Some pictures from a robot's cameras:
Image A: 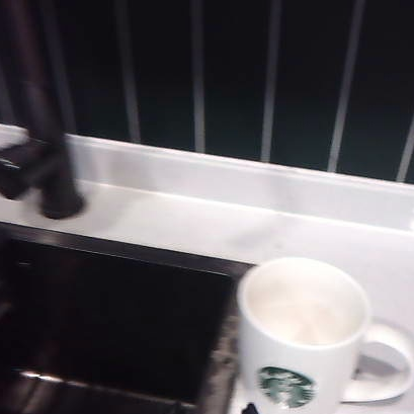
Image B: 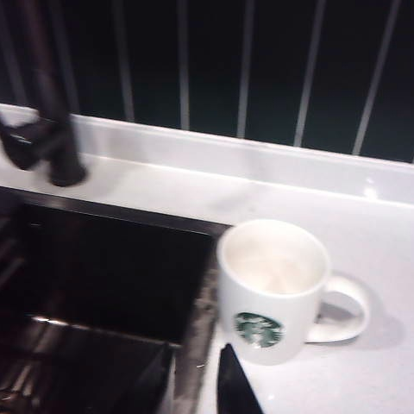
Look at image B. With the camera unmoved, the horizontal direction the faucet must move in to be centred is right.
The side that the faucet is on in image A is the left.
